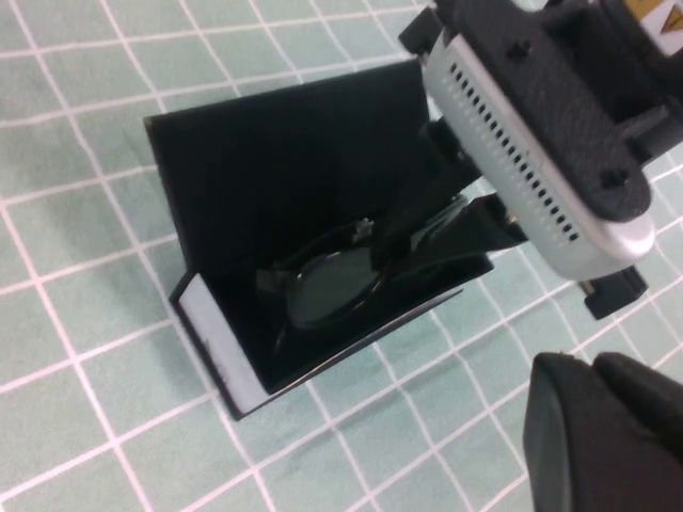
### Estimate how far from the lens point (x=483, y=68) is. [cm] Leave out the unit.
18.7

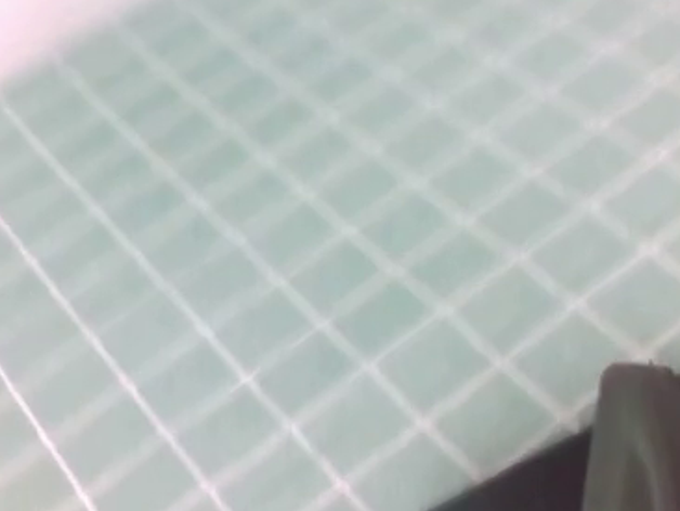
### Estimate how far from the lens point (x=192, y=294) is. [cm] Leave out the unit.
60.7

